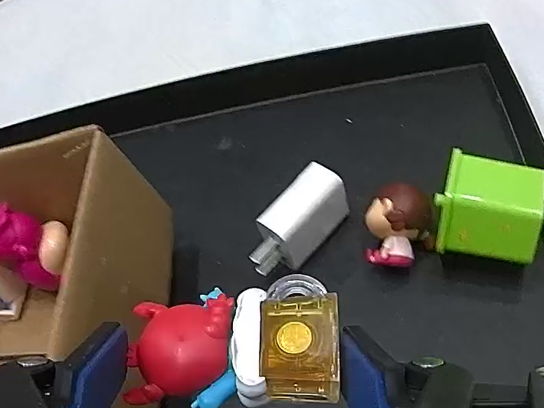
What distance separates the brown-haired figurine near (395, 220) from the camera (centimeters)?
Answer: 26.3 cm
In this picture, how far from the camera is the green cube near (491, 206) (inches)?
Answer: 9.5 in
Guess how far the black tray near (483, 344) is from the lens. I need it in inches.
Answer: 9.9 in
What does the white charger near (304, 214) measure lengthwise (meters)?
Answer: 0.063 m
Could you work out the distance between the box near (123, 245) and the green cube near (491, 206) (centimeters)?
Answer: 16.8 cm
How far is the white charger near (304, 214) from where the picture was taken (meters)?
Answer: 0.284 m
